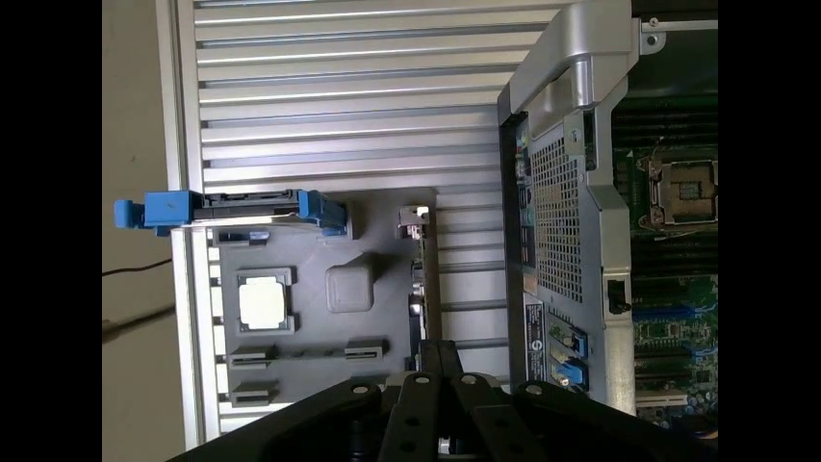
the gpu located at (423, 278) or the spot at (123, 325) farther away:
The spot at (123, 325)
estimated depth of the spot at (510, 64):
37.9 cm
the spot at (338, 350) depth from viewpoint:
37.7 cm
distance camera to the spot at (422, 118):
38.2 cm
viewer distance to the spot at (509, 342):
36.9 cm
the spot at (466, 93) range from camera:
38.1 cm
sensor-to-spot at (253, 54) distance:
38.0 cm
